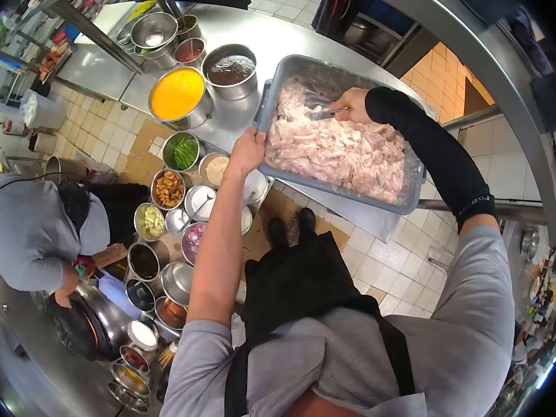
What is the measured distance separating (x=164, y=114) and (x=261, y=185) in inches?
15.64

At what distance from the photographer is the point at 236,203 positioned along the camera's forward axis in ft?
1.37

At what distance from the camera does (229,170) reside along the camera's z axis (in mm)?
433

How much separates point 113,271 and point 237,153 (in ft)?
3.10

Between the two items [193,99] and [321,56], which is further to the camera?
[321,56]

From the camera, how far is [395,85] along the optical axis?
0.62m

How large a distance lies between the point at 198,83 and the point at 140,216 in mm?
548

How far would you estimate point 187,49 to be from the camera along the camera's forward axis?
1.877ft

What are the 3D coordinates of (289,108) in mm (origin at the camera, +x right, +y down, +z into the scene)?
(34, -269, 534)

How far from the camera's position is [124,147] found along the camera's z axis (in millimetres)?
1414

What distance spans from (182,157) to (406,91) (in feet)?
2.94

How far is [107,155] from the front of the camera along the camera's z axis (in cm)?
139.6

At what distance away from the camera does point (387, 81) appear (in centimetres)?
62.6

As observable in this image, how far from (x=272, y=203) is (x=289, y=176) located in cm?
99.7

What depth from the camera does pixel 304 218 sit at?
4.788ft

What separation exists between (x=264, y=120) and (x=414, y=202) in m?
0.48

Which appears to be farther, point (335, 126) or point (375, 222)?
point (375, 222)

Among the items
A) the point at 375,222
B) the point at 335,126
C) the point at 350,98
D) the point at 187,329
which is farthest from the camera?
the point at 375,222

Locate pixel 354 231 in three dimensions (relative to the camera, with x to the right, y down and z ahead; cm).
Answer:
(55.8, 16.4, 148.5)

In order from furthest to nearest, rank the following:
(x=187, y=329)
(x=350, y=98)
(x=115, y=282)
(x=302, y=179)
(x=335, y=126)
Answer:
(x=115, y=282)
(x=335, y=126)
(x=302, y=179)
(x=350, y=98)
(x=187, y=329)

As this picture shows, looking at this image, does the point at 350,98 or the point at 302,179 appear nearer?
the point at 350,98

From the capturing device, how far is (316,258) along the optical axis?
2.372 feet

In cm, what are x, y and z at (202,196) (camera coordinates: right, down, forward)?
(-26.1, -4.3, 70.6)
